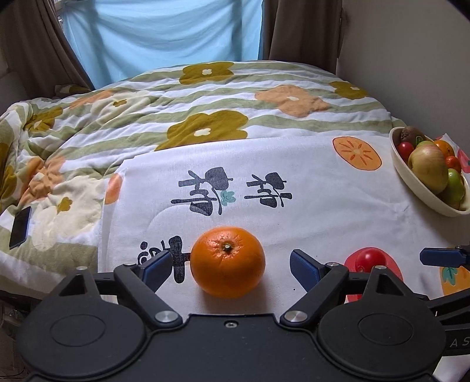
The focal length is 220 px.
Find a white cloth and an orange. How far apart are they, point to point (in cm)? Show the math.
White cloth: at (323, 205), depth: about 22.9 cm
Orange: at (227, 261), depth: about 14.8 cm
Offset across the image: about 11.1 cm
Depth offset = 22.9 - 14.8 = 8.1 cm
Total distance = sqrt(offset across the image^2 + depth offset^2) = sqrt(11.1^2 + 8.1^2) = 13.7 cm
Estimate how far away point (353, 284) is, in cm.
8.5
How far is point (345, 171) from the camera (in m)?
0.263
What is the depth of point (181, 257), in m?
0.194
